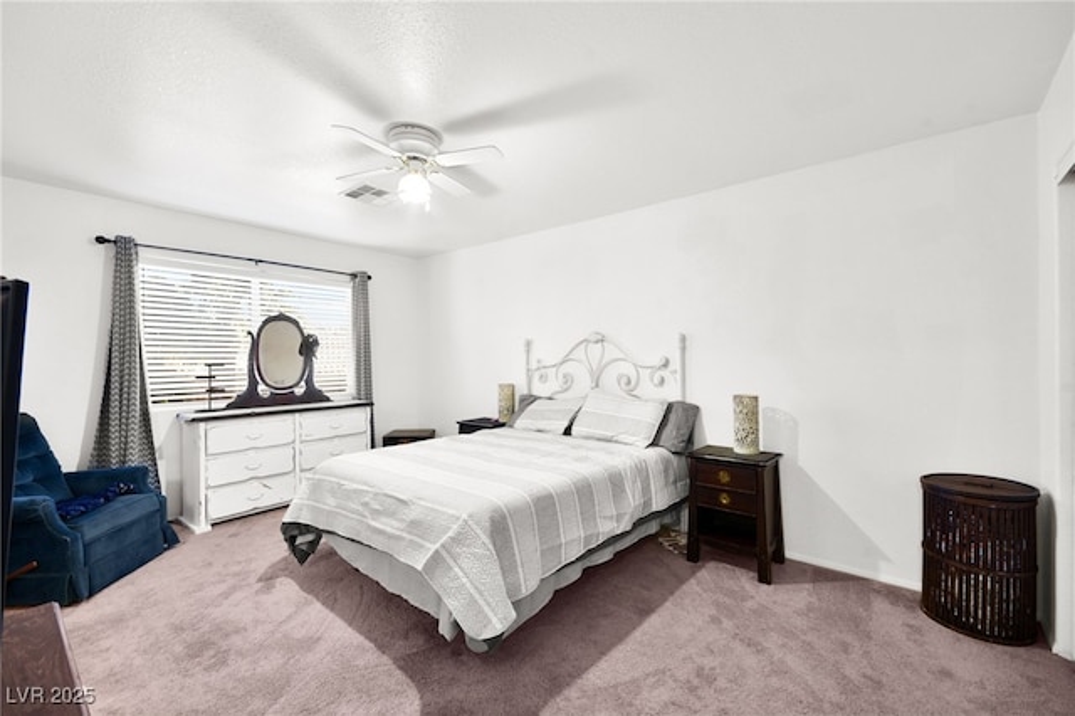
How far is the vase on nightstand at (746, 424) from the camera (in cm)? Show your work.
Edges: (745, 394), (747, 454)
Real size ≈ 39.7 cm
Size in pixels = √((747 − 745)² + (454 − 394)²) = 60 px
Focal length ≈ 480 px
Depth = focal length × real size / size in pixels = 480 × 39.7 / 60 = 317.6 cm
